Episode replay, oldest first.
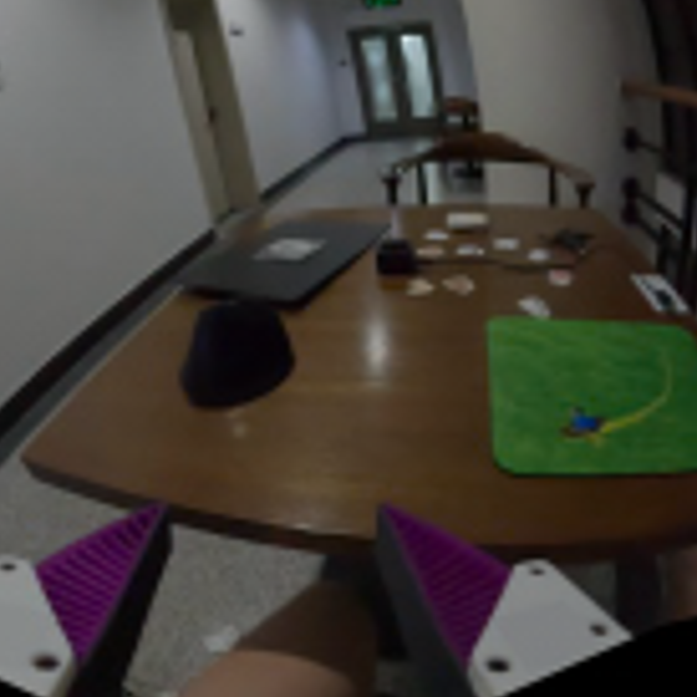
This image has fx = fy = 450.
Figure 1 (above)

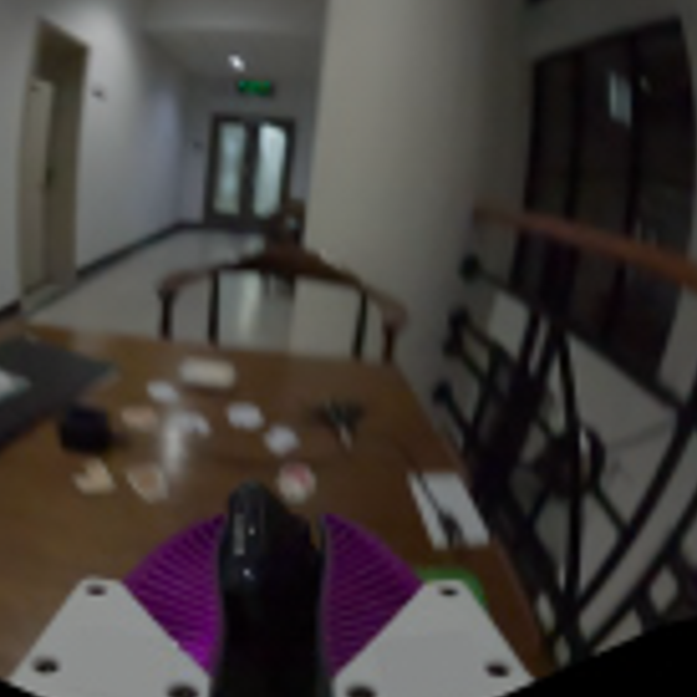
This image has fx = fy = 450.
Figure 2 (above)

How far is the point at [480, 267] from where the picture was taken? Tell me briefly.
58.7 inches, roughly.
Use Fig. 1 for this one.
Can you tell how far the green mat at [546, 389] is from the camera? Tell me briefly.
About 13.7 inches.
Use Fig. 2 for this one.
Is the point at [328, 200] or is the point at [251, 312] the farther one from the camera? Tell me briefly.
the point at [251, 312]
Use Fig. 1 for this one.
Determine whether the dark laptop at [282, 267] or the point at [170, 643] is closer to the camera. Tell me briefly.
Going with the dark laptop at [282, 267].
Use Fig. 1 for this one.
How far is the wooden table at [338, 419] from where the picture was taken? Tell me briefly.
13.8 inches, roughly.
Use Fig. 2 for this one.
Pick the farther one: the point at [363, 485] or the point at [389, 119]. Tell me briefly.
The point at [389, 119] is further away.
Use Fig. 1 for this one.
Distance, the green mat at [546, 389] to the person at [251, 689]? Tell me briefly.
Close to 12.4 inches.
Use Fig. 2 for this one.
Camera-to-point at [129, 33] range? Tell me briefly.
Approximately 116.8 inches.
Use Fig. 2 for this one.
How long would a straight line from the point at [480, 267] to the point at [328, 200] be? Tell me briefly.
approx 25.0 inches
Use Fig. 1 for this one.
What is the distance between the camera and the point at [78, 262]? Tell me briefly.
Approximately 72.9 inches.
